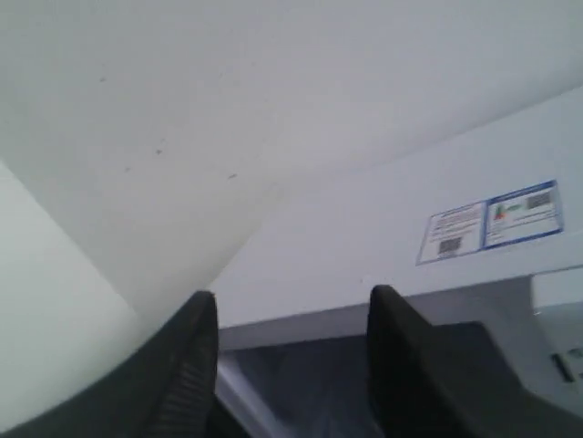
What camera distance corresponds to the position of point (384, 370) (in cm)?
9.4

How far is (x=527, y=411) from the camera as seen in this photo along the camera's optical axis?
6.5 centimetres

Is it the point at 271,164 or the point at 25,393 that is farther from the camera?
the point at 25,393

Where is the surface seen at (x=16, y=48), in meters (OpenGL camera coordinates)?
(-0.432, 0.239, -0.717)

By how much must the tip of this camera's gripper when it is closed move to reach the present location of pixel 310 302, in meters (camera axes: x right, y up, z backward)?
(0.017, -0.049, -0.234)

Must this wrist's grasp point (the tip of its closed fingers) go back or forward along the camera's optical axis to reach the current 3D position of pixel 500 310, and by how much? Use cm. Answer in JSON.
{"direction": "forward", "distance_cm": 14.3}

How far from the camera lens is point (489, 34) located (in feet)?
1.465

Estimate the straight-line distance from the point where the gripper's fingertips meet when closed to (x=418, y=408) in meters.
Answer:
0.050

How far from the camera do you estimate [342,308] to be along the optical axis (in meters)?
0.323

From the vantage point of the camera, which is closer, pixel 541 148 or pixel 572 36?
pixel 541 148

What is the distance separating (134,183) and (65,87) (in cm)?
18.5

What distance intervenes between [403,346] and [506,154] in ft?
1.149

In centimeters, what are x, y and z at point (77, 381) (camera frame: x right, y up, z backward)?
(-40.6, -34.9, -87.0)

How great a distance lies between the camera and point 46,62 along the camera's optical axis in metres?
0.706

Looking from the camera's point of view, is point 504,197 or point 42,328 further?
point 42,328

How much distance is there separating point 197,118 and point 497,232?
0.468 m

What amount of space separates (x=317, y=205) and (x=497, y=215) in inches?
10.85

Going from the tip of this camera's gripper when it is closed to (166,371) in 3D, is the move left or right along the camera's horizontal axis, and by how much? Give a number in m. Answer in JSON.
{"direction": "left", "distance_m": 0.020}

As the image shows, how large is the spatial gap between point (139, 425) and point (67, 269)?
938mm

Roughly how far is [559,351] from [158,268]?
0.767m

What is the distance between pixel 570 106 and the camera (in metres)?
0.401

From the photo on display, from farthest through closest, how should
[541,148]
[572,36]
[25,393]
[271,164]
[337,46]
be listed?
[25,393]
[271,164]
[337,46]
[572,36]
[541,148]

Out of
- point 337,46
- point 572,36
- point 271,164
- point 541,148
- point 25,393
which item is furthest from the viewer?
point 25,393

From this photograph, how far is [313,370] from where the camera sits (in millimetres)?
572

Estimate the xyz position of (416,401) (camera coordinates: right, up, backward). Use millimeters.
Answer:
(21, -34, -77)

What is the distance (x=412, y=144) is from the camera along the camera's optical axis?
541 millimetres

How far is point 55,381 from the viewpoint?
839mm
